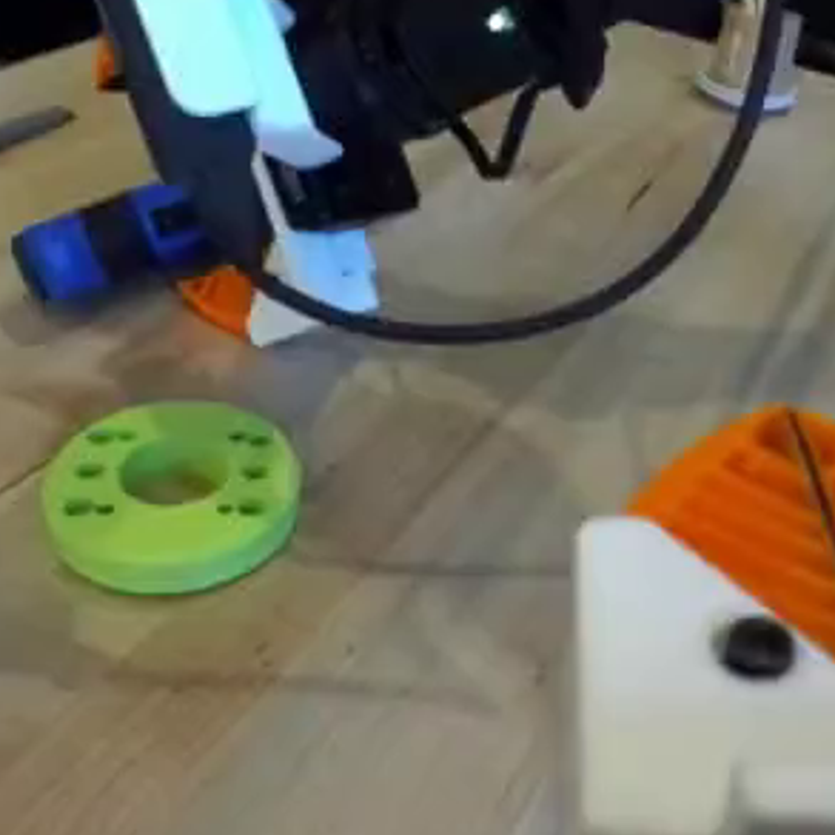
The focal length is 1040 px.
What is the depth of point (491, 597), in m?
0.38
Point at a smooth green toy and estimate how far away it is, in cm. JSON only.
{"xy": [169, 483], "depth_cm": 39.6}
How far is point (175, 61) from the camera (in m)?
0.32
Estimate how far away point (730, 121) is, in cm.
79.5
